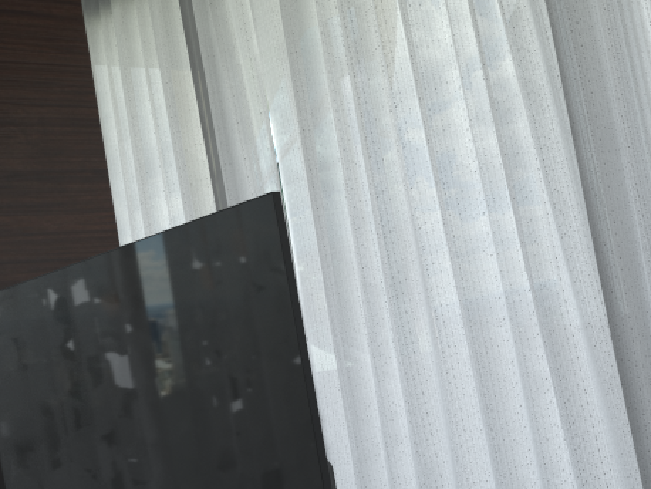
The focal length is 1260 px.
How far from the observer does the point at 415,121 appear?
11.9 feet

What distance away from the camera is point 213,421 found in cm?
214

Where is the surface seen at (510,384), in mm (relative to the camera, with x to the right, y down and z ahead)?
(497, 377, 3413)

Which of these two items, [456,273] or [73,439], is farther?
[456,273]

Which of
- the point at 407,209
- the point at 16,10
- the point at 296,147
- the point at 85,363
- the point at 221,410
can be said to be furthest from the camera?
the point at 296,147

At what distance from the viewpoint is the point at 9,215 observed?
10.5ft

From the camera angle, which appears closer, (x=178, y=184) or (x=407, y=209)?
(x=407, y=209)

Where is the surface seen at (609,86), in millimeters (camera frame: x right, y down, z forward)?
(696, -390, 3140)

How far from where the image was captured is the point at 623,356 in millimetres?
3099

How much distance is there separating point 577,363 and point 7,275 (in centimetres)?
147

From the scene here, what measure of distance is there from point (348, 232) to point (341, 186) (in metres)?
0.14

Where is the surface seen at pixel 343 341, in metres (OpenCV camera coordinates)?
(0.05, 0.29, 3.77)

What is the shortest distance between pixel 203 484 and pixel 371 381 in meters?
1.65

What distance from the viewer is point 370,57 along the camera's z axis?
3.70m

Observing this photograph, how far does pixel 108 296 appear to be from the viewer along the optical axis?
2.35 metres

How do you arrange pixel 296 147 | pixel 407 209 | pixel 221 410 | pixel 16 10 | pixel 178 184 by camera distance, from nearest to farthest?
pixel 221 410, pixel 16 10, pixel 407 209, pixel 296 147, pixel 178 184

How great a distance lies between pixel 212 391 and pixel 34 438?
1.97 feet

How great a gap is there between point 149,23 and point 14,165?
138 centimetres

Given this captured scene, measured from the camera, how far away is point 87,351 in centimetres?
241

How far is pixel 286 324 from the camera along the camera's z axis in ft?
6.56

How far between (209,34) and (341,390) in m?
1.28

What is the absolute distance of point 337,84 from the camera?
379cm

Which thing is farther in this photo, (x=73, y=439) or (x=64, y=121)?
(x=64, y=121)
